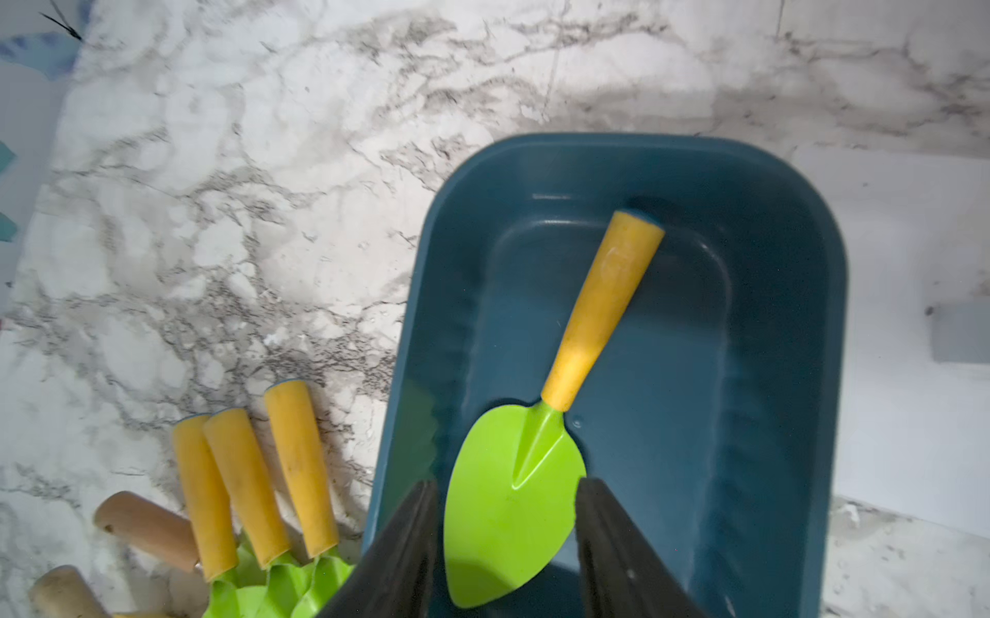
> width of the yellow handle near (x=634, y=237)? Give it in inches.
0.9 in
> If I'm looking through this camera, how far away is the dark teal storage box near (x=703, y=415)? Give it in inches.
7.0 in
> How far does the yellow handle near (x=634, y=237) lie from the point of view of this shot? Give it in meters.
0.161 m
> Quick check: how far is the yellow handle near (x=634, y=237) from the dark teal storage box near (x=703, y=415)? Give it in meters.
0.094 m
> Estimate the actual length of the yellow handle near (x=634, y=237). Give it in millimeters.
98 mm
